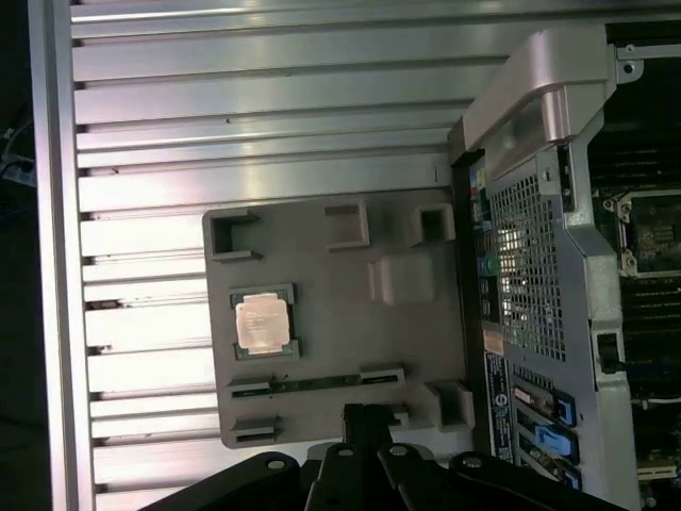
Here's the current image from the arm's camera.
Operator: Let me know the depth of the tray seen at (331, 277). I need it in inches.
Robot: about 14.5 inches
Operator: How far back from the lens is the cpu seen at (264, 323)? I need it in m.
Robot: about 0.352 metres
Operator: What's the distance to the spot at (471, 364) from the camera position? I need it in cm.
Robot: about 36.6 centimetres
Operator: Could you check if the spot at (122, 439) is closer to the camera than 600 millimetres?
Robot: yep
